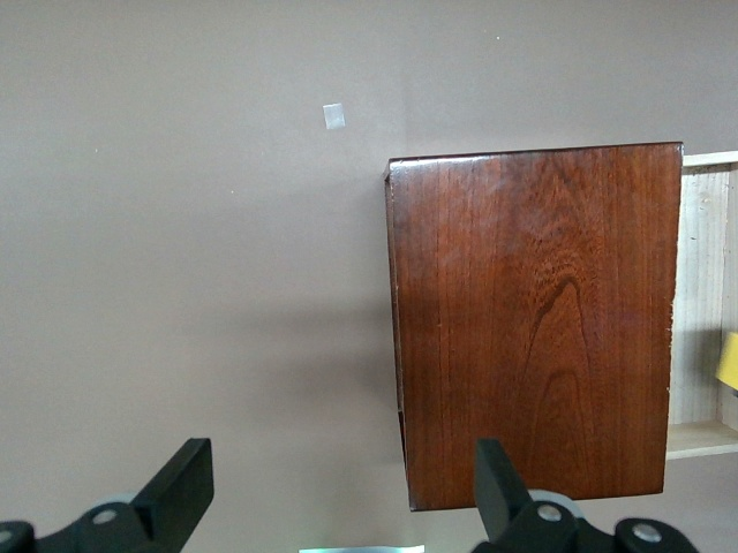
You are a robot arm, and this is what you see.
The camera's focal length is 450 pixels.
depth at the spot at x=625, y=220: 40 centimeters
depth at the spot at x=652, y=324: 41 centimeters
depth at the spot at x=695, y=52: 57 centimeters
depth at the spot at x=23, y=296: 61 centimeters
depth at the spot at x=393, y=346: 63 centimeters
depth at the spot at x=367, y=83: 57 centimeters
